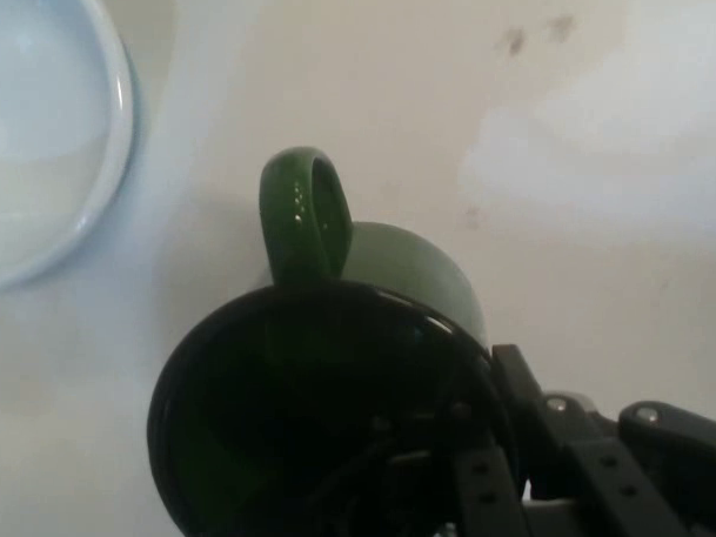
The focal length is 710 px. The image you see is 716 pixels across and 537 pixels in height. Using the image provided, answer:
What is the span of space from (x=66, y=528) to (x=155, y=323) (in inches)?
4.52

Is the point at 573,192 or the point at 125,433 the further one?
the point at 125,433

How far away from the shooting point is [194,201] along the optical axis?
32.4 cm

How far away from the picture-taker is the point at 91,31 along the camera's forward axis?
0.984 feet

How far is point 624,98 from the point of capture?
29.9 centimetres

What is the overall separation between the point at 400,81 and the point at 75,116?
0.473 ft

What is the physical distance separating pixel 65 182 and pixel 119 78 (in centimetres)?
5.8

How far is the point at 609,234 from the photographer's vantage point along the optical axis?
307 millimetres

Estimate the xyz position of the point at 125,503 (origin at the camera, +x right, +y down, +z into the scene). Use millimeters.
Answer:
(-113, 114, 349)

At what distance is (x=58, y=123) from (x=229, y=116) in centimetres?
7.6

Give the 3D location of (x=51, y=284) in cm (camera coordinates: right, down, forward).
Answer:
(-14.4, 0.8, 33.6)

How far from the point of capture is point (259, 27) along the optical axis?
1.022 feet

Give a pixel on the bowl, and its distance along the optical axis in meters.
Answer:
(31, 139), 0.322 meters

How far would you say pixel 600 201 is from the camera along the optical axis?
30.6cm

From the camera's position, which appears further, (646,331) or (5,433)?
(5,433)

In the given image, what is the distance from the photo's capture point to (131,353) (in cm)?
33.7

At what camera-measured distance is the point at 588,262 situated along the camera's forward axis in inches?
12.20
